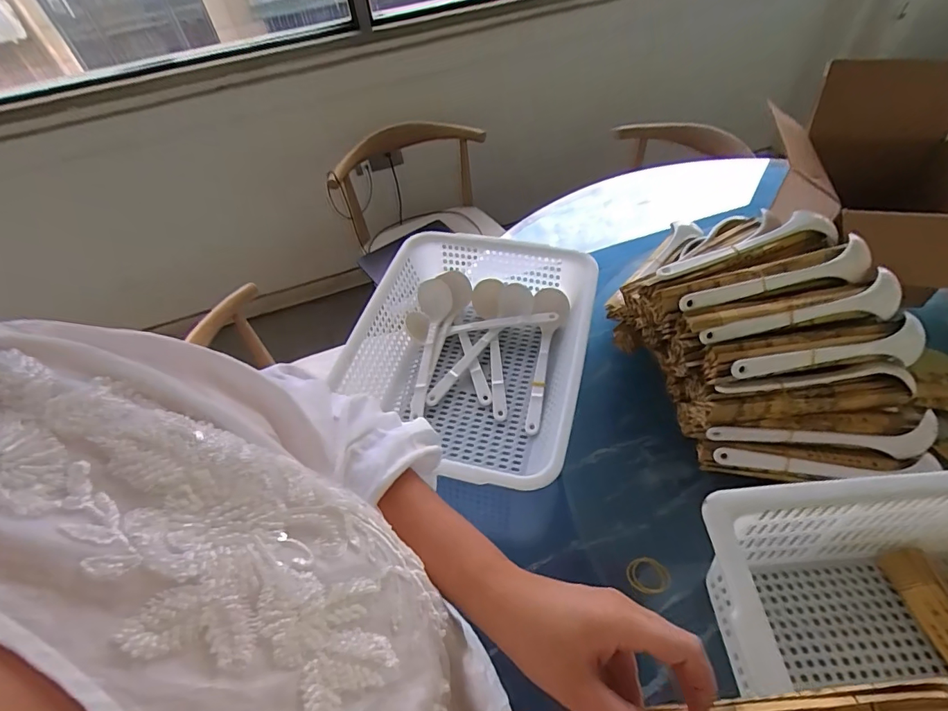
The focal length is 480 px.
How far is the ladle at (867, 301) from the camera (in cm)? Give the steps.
Opposite edges: (703, 344), (895, 275)
True span ≈ 24.7 cm
Apparent span = √((895 - 703)² + (344 - 275)²) = 204 px
Distance = focal length · true span / apparent span = 480 · 24.7 / 204 = 58.1 cm
